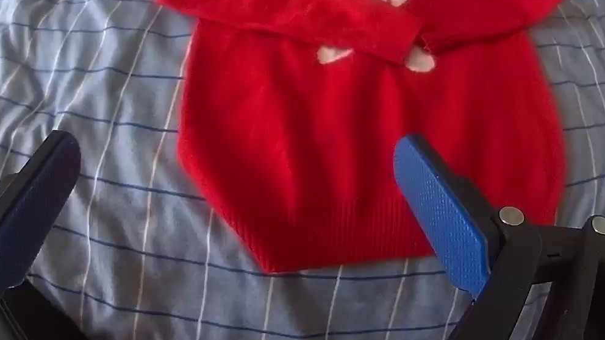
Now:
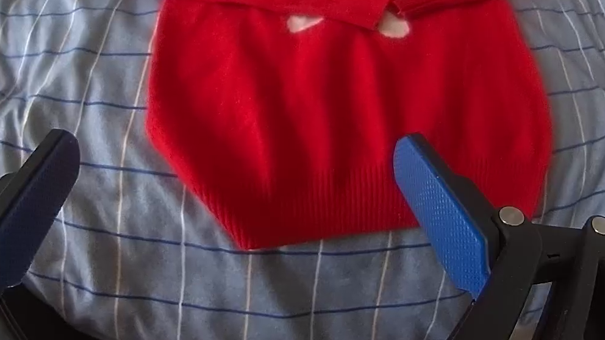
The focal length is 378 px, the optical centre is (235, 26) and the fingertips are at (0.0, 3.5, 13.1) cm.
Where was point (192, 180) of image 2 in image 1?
[221, 204]
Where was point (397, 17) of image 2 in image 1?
[423, 52]
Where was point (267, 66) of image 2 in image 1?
[297, 97]
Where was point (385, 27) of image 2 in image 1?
[412, 62]
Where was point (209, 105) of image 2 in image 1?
[239, 132]
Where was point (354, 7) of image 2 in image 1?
[382, 40]
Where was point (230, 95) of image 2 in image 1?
[260, 124]
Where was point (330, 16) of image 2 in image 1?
[359, 49]
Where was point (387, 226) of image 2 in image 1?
[404, 254]
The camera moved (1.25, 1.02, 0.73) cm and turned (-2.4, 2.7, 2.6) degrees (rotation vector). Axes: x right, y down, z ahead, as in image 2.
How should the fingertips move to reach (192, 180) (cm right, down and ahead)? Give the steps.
Match in image 1: (221, 204)
Lens distortion: too large to triangulate
Depth by eye ≈ 22.8 cm
Right of the camera ≈ -2.7 cm
Down from the camera ≈ 9.9 cm
From the fingertips = (right, down, depth) − fingertips = (-2.7, 9.9, 22.8) − (0.0, 3.5, 13.1) = (-2.7, 6.4, 9.7) cm
Would the fingertips close on that exact spot? no
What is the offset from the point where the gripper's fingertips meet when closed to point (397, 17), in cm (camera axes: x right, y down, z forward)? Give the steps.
Match in image 1: (423, 52)
Lens distortion: too large to triangulate
Depth by eye ≈ 30.3 cm
Right of the camera ≈ 13.9 cm
Down from the camera ≈ -0.8 cm
From the fingertips = (right, down, depth) − fingertips = (13.9, -0.8, 30.3) − (0.0, 3.5, 13.1) = (13.9, -4.3, 17.2) cm
Would the fingertips close on that exact spot? no
